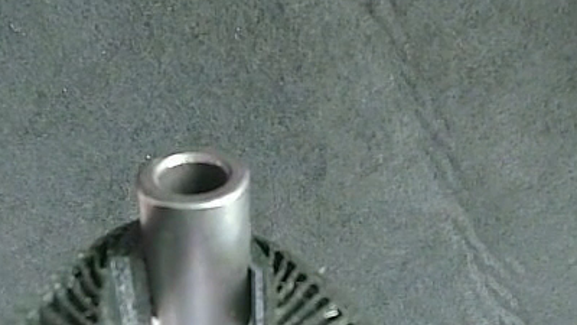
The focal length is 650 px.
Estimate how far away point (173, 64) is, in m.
0.272
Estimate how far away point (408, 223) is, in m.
0.319
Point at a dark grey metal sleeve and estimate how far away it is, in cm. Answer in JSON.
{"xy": [195, 204], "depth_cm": 11.1}
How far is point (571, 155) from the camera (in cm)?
33.5
